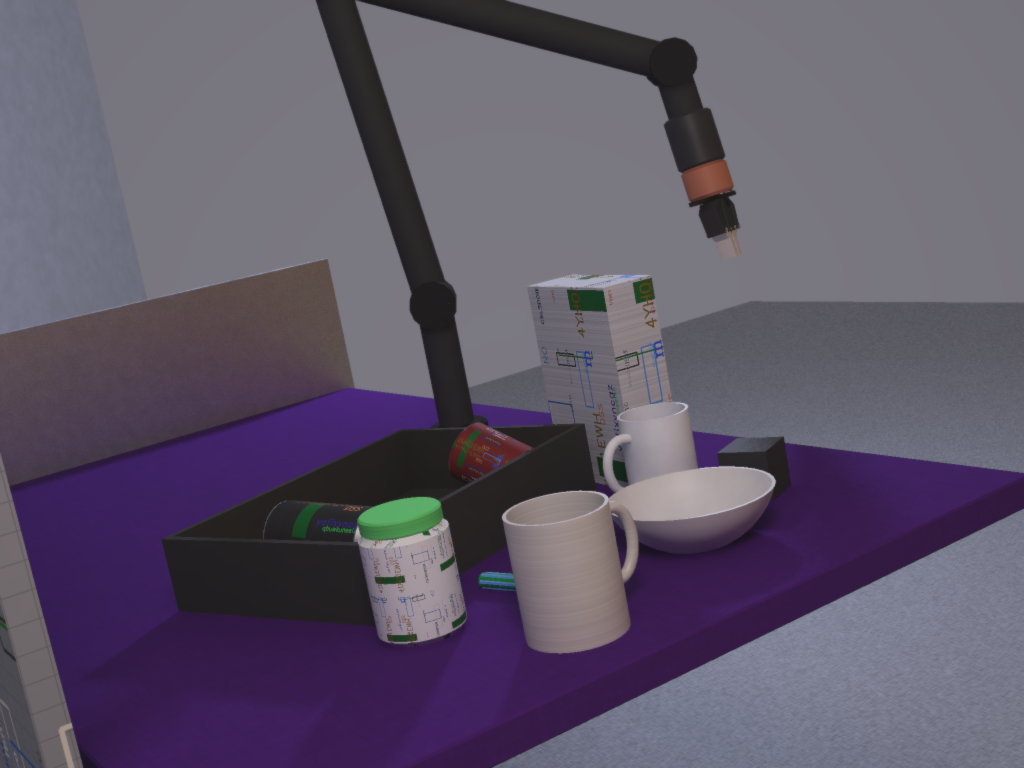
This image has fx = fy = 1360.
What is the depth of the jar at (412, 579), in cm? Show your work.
Actual size ≈ 12.3 cm
Edges: (396, 500), (426, 644)
Apparent size = √((426 - 396)² + (644 - 500)²) = 147 px
Distance = focal length · actual size / apparent size = 1360 · 12.3 / 147 = 113.8 cm
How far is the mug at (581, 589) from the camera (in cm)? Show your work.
Actual size ≈ 13.2 cm
Edges: (563, 492), (593, 647)
Apparent size = √((593 - 563)² + (647 - 492)²) = 158 px
Distance = focal length · actual size / apparent size = 1360 · 13.2 / 158 = 113.6 cm
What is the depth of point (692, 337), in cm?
680.8
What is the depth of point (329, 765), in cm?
93.4
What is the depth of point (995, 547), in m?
3.264
